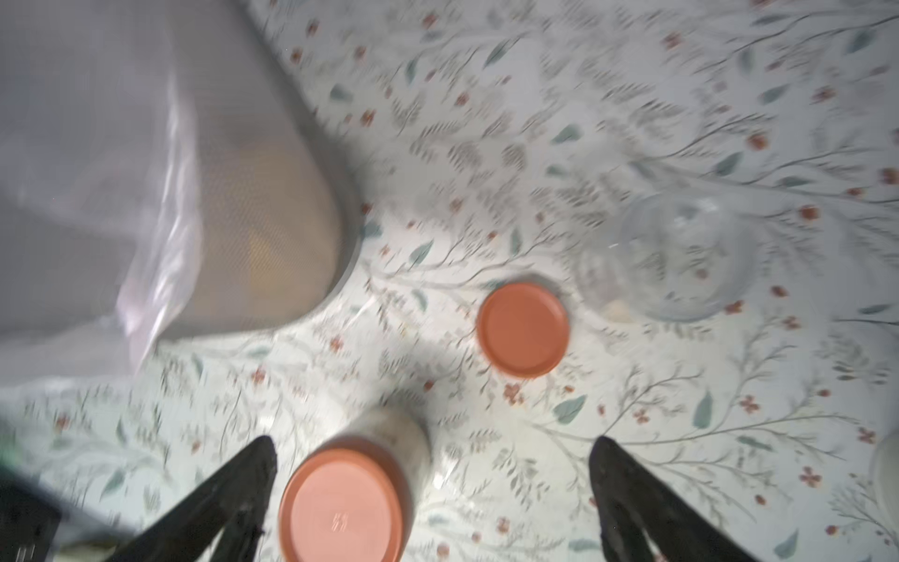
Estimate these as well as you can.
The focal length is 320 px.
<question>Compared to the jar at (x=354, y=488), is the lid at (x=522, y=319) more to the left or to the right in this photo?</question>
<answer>right</answer>
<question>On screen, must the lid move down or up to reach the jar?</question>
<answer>down</answer>
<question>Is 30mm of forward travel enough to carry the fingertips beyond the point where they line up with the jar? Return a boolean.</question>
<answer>false</answer>
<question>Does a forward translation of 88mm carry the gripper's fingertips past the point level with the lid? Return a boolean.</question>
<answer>false</answer>
